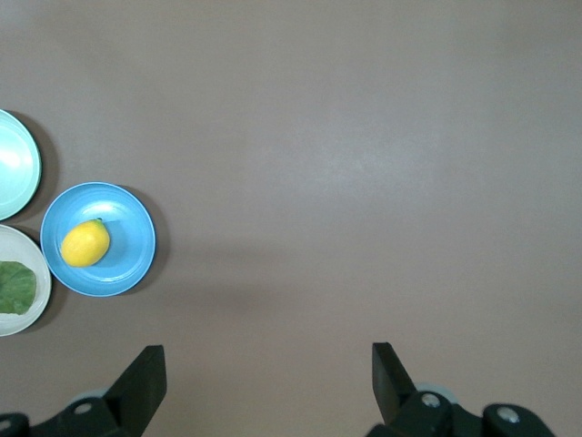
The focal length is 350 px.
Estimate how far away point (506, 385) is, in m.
0.64
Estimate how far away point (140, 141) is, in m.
0.61
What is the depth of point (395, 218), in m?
0.62
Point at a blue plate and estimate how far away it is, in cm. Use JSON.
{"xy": [129, 269], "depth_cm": 62.4}
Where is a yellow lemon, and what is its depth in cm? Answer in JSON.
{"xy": [85, 242], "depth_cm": 55.9}
